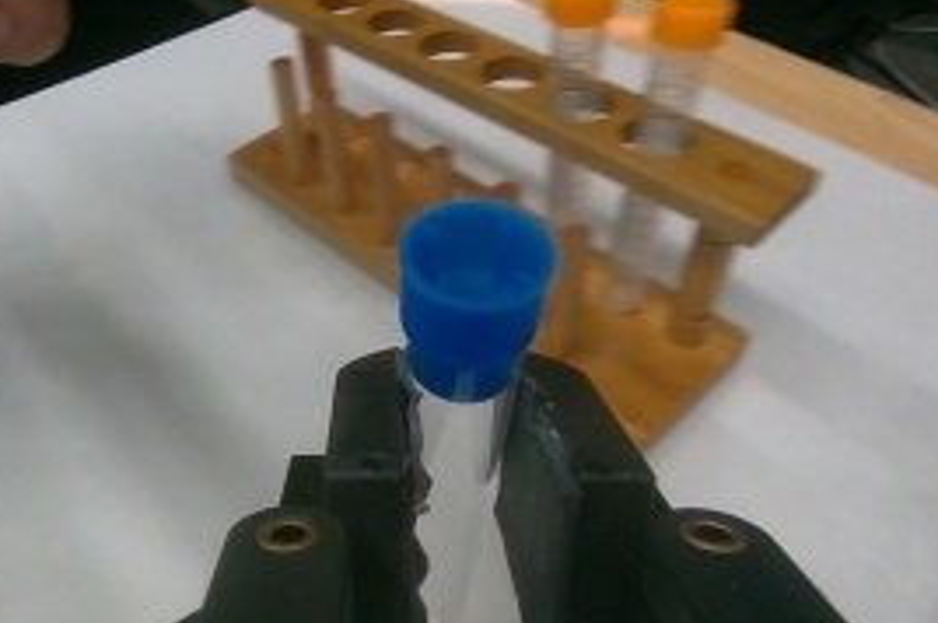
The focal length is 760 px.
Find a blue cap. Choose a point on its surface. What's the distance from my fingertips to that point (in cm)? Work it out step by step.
Where the fingertips would meet: pixel (439, 435), depth ≈ 11.2 cm
Blue cap: pixel (477, 250), depth ≈ 6.8 cm
Forward = object depth - fingertip depth = 6.8 - 11.2 = -4.4 cm
Right of the fingertips ≈ 0.0 cm
Down from the fingertips ≈ -2.0 cm
Total distance = √(forward² + right² + down²) = √((-4.4)² + 0.0² + (-2.0)²) = 4.8 cm
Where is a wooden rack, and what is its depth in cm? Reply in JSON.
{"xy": [334, 166], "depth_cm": 31.9}
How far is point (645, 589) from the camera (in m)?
0.073
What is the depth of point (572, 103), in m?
0.249
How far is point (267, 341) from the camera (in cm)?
31.2
